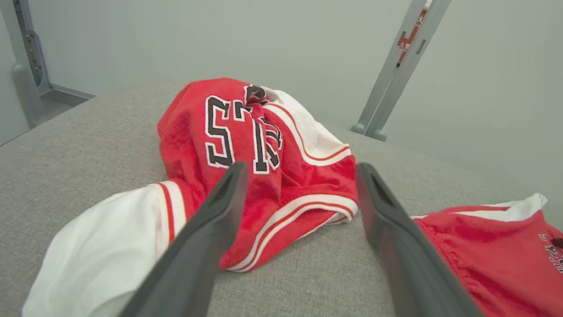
Find the distance between the spot at pixel [125, 259] and the camera.
a: 67.9 cm
b: 16.1 cm
c: 7.8 cm
d: 33.0 cm
-> b
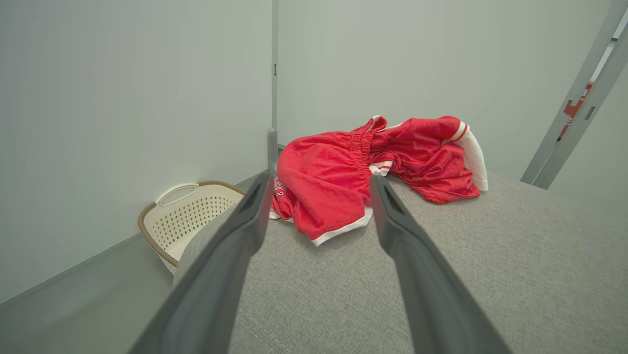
Find the distance between the spot at pixel [354, 100] and the camera.
a: 54.0 cm
b: 90.3 cm
c: 19.4 cm
d: 32.3 cm
-> b
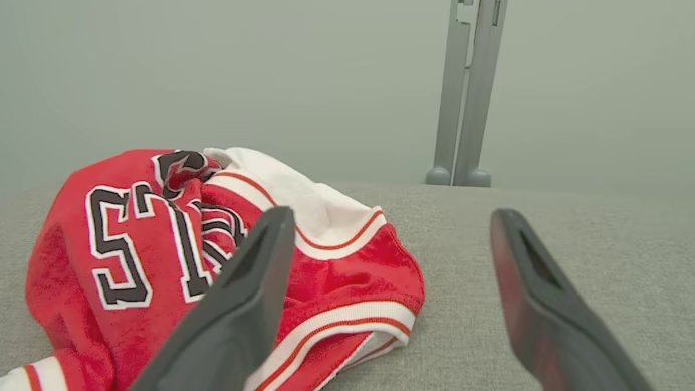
Find the distance between the spot at pixel [471, 106] and the camera.
a: 35.4 cm
b: 75.2 cm
c: 16.7 cm
-> b
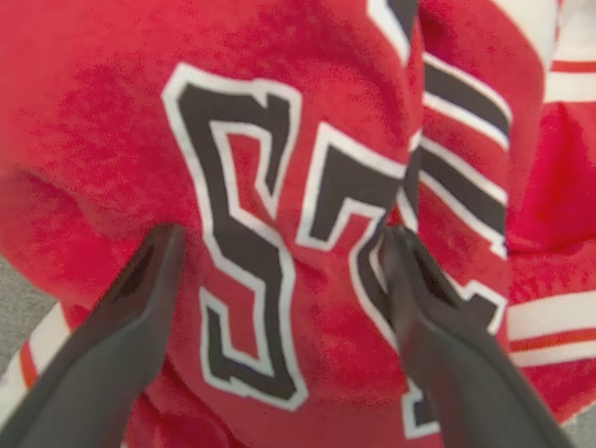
Find the distance between the spot at pixel [181, 371] and the camera.
a: 31.1 cm
b: 5.4 cm
c: 17.4 cm
d: 9.7 cm
-> d
